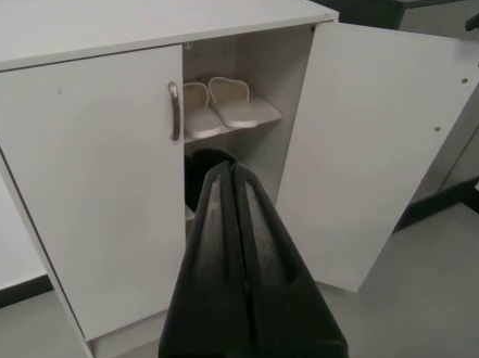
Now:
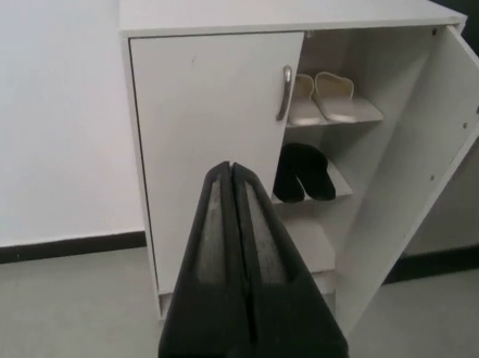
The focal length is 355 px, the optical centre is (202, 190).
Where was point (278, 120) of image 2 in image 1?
[174, 140]
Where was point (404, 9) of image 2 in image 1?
[280, 9]
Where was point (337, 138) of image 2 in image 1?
[243, 139]
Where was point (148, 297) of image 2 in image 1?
[74, 346]
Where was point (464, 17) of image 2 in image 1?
[336, 14]
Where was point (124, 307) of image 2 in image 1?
out of view
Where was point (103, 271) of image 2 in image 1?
[20, 325]
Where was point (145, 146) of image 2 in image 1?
[24, 195]
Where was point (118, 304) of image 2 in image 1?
out of view
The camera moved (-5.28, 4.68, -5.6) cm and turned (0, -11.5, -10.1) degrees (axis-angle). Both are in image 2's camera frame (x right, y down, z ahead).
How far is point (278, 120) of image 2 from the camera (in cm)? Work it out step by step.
In image 1: (174, 140)
Lens distortion: small
Corrected for the turn = (174, 140) rotated by (0, 11.5, 10.1) degrees = (254, 142)
Disparity in x = 254 - 278 = -24 px
Pixels from centre = 254 - 202 = 52 px
Depth = (focal length * move right - pixels from centre * move ahead) / disparity = (355 * (-5.28) - 52 * (-5.6)) / (-24) = (-1874.4 - (-291.2)) / (-24) = -1583.2 / (-24) = 66.0 cm
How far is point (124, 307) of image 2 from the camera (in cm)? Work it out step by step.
In image 1: out of view, so can't triangulate
Estimated depth ~ 115.4 cm
